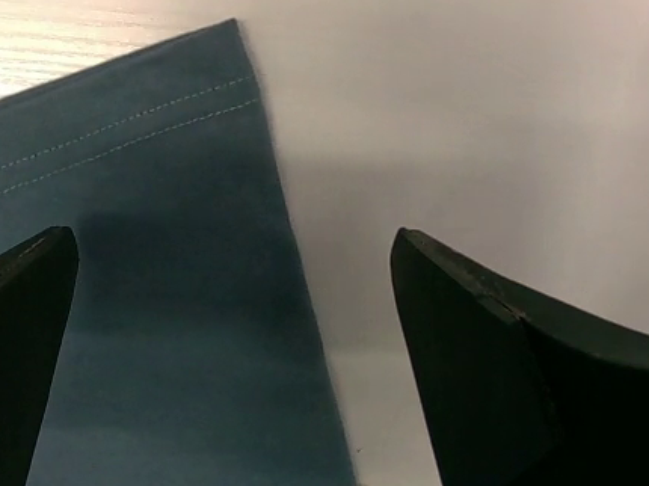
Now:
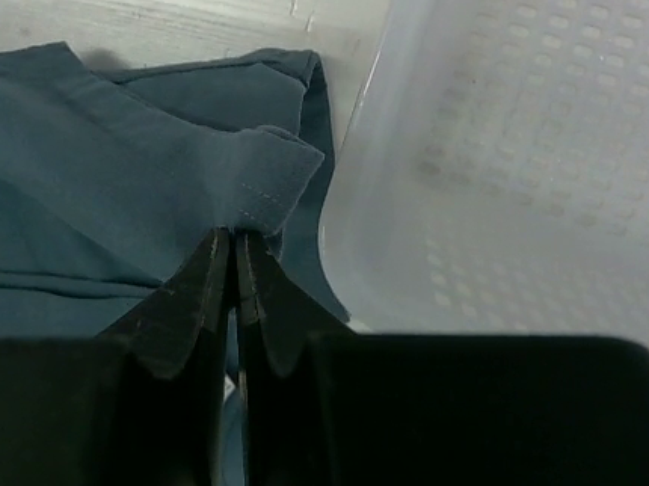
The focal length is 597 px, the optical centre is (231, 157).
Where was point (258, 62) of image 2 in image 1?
moved
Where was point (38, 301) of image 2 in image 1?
out of view
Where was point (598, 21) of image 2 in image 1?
out of view
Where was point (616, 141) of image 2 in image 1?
out of view
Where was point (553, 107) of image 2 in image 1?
out of view
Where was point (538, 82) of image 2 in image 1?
out of view
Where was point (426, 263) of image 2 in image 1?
out of view
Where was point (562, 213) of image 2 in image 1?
out of view
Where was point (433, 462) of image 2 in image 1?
on the gripper
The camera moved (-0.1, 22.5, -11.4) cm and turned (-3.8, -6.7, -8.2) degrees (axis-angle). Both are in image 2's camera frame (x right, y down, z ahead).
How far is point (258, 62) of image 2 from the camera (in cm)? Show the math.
Match in image 1: it moved, so can't triangulate
Depth by eye: about 27.6 cm
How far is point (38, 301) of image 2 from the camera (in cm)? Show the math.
Match in image 1: out of view, so can't triangulate
Depth by eye: about 33.3 cm
